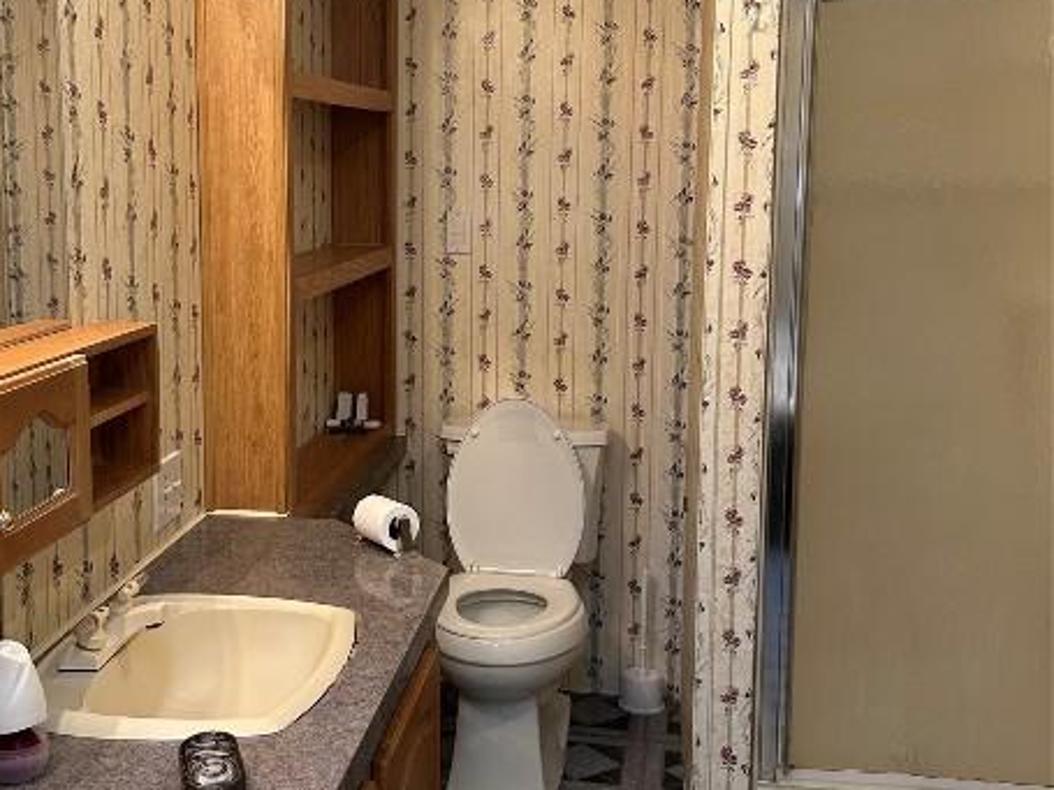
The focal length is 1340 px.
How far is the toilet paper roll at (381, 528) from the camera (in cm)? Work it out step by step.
Endpoints: (354, 508), (418, 539)
True span: about 12.8 cm
Span in the image = sqrt((418 - 354)^2 + (539 - 508)^2) = 71 px
Distance = focal length * true span / span in the image = 1340 * 12.8 / 71 = 241.6 cm
